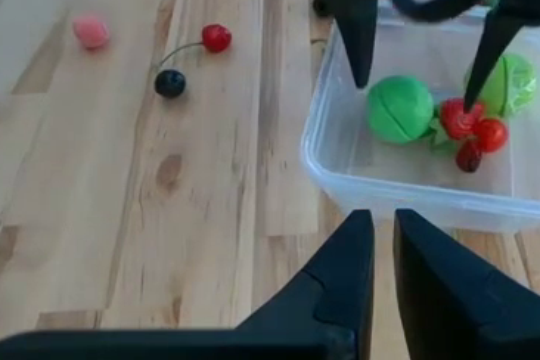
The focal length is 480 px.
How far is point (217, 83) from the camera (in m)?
0.415
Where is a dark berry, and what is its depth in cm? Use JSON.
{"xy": [171, 80], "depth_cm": 39.9}
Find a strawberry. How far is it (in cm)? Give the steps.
Location: (459, 121)
Endpoints: (461, 99), (461, 139)
Span in the image = 139 − 99 = 40 px
Real span ≈ 3.1 cm
Depth = focal length × real span ÷ span in the image = 480 × 3.1 ÷ 40 = 37.2 cm
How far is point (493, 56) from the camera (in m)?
0.318
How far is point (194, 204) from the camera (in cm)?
34.4
